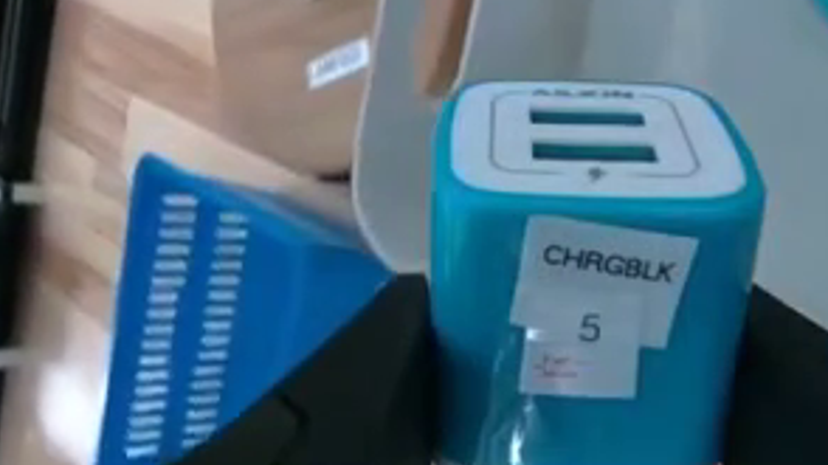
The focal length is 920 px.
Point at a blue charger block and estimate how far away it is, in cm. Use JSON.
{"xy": [595, 195], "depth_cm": 8.2}
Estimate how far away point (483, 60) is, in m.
0.256
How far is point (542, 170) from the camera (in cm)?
8.6
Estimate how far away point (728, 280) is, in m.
0.084
